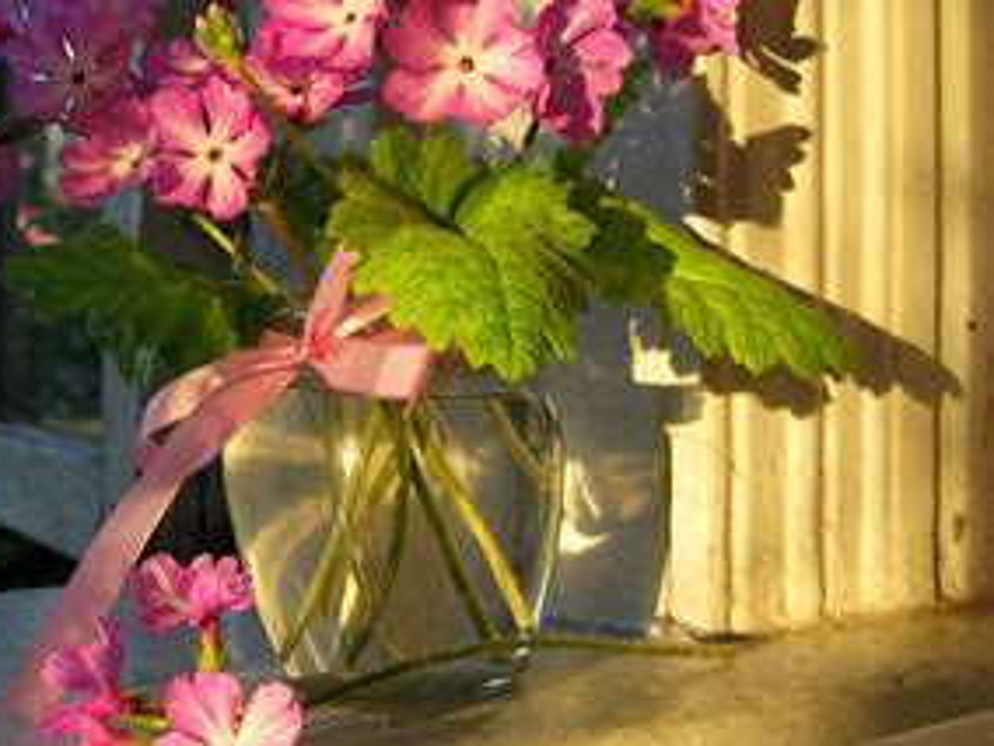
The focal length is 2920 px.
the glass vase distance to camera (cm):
55
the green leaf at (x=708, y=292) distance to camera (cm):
55
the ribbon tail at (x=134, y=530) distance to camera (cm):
54
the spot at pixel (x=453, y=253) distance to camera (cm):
52
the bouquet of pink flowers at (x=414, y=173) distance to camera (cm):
55
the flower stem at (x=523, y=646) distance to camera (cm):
55
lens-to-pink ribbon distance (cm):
54
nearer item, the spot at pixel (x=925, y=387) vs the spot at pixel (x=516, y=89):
spot at pixel (x=516, y=89)
